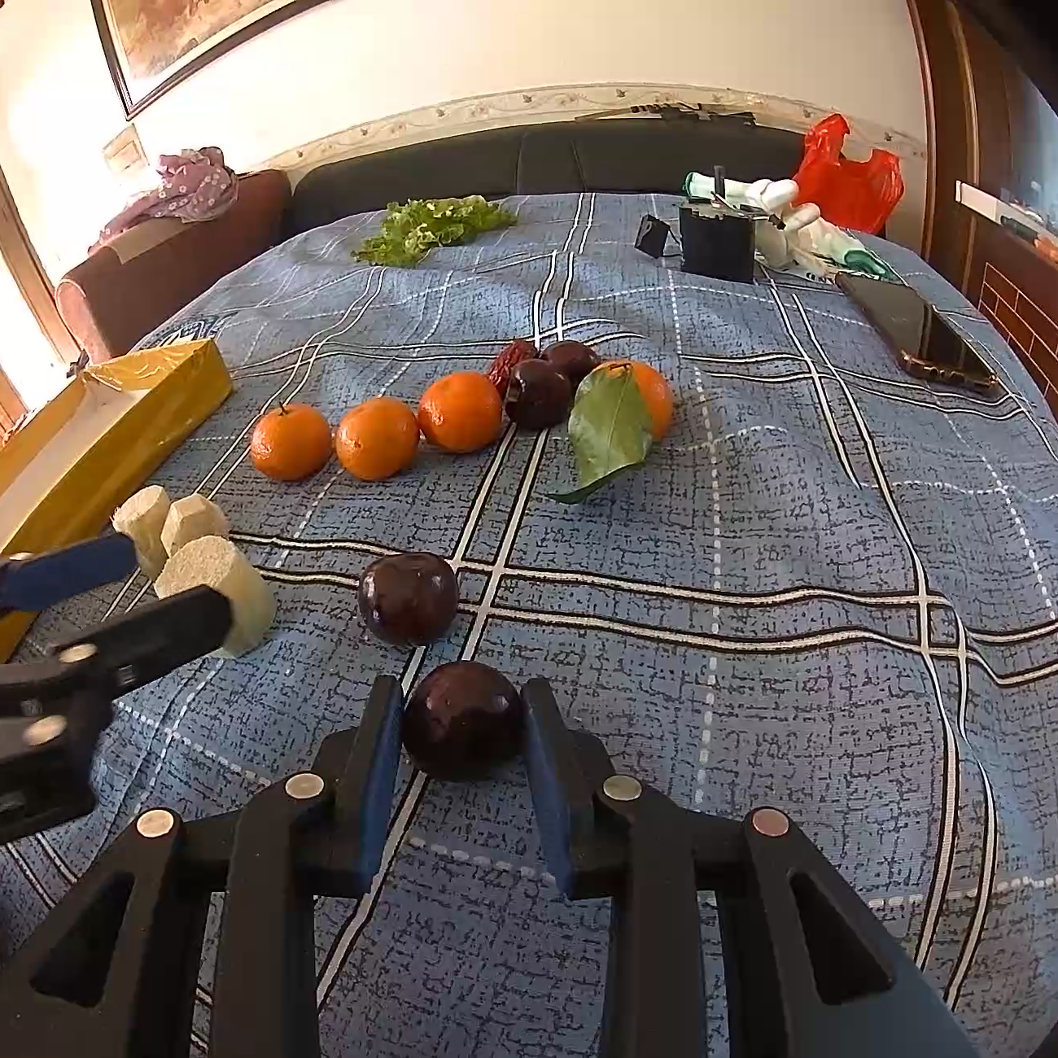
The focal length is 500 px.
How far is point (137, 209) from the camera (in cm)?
100.3
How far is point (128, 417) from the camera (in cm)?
23.3
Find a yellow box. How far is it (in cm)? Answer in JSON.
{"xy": [82, 465], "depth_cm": 21.3}
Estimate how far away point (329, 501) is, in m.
0.20
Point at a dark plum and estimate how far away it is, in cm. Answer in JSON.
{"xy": [463, 721], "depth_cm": 10.6}
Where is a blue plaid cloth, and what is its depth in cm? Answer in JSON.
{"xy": [749, 522], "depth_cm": 14.9}
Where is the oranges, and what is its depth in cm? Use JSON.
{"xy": [378, 438], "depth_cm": 18.9}
